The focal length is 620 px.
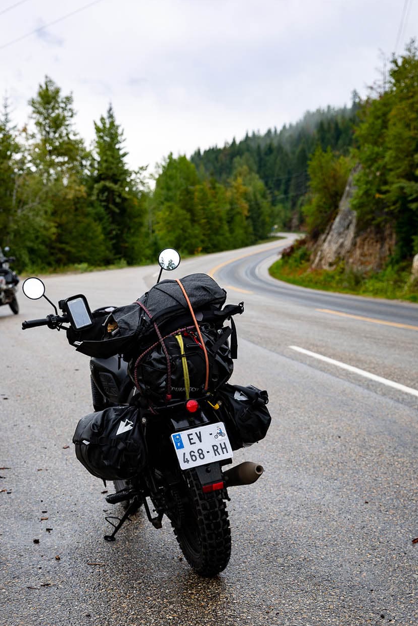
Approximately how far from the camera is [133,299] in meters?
17.2

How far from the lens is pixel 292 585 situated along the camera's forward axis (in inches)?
114

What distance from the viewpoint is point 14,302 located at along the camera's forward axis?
13702mm

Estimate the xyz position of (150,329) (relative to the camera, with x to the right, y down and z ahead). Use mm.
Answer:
(-269, 76, 2862)

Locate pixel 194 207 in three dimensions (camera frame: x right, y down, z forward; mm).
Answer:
(-1827, -13161, 77291)

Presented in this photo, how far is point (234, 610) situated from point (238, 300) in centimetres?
1497

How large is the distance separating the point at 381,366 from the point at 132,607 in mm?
5922

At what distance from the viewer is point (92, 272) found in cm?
3798

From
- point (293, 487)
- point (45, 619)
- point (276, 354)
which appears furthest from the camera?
point (276, 354)

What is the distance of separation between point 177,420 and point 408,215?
21.3 meters

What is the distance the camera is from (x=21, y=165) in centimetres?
4137

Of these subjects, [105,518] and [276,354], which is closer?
[105,518]

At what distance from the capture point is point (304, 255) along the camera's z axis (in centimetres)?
3751

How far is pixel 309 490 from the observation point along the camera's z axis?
13.2ft

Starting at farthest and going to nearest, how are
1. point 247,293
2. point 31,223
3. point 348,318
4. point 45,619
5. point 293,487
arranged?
point 31,223
point 247,293
point 348,318
point 293,487
point 45,619

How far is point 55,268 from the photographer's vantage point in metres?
41.4

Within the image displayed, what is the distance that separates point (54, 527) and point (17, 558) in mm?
391

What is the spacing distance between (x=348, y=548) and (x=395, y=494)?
838 mm

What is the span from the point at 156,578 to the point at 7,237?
122ft

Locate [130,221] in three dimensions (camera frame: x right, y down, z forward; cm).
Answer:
(-734, -854, 5781)

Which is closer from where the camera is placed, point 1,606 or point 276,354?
point 1,606

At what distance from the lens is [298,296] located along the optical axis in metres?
21.3
